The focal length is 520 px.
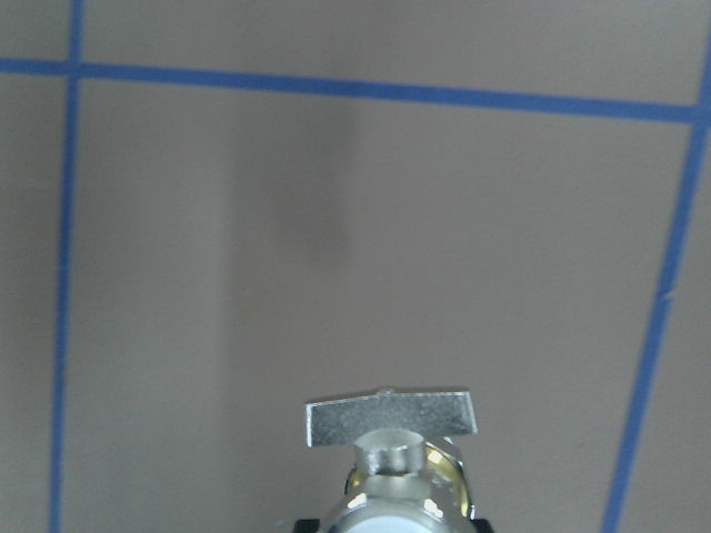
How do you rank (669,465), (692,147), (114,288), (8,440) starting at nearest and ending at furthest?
(692,147)
(669,465)
(114,288)
(8,440)

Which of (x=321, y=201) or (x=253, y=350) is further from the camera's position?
(x=253, y=350)

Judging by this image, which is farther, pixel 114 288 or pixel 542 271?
pixel 114 288

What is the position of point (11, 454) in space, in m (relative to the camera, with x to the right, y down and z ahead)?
(-0.276, 0.150, 0.412)

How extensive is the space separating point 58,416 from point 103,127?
225 mm

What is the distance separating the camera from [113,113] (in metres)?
0.359

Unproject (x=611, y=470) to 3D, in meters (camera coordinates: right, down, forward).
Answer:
(0.168, 0.132, 0.337)

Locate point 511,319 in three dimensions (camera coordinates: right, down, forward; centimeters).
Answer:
(10.1, 3.3, 33.5)

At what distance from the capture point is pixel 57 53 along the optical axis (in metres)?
0.359

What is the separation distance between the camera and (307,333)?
0.359m

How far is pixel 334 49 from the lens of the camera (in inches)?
12.99

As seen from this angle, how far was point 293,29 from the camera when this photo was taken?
332 mm

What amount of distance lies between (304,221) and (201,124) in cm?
9.6

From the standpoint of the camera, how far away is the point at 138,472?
0.395 m

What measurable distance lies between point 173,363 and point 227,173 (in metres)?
0.144

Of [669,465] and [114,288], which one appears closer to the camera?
[669,465]

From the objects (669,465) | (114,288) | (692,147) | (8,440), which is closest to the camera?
(692,147)

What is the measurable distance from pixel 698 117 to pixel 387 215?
0.193 m

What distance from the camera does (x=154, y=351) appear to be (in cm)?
37.9

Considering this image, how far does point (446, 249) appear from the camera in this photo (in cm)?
33.6

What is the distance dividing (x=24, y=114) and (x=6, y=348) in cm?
17.8

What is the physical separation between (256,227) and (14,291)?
19.9cm

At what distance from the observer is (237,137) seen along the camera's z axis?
348mm
